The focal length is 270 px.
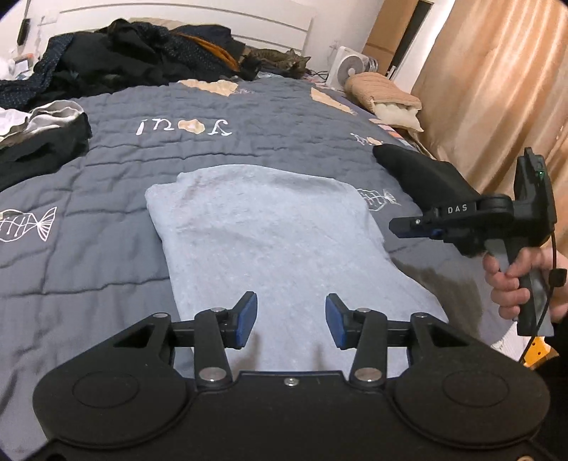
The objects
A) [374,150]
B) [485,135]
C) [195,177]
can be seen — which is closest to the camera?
[195,177]

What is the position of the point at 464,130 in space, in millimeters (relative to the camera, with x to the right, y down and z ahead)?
(998, -602, 1209)

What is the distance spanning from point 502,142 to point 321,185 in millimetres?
1295

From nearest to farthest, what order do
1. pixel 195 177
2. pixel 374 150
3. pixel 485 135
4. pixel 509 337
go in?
pixel 195 177
pixel 509 337
pixel 374 150
pixel 485 135

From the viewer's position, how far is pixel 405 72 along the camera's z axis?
5.024 feet

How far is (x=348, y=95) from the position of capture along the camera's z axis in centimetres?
162.6

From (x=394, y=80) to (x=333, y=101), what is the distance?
98.8cm

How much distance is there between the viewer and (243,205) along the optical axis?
0.30 meters

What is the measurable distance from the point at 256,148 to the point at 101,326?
0.40m

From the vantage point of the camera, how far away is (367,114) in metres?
1.08

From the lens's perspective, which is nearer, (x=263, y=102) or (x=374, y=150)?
(x=374, y=150)

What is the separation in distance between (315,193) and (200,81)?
27.80 inches

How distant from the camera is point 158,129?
426mm

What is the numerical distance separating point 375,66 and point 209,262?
1.99 m

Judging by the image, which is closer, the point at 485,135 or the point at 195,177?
the point at 195,177

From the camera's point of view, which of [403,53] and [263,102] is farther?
[403,53]

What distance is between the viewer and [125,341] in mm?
73

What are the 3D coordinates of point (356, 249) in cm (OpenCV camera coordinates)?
(7.8, 1.7, 31.4)

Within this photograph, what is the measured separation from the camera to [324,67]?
179.2 centimetres

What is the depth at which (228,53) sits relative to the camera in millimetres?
835

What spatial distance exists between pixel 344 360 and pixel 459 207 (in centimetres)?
17.5

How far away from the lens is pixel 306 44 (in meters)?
1.59

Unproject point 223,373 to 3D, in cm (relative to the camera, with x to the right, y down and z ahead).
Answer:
(-1.7, 3.6, 6.1)
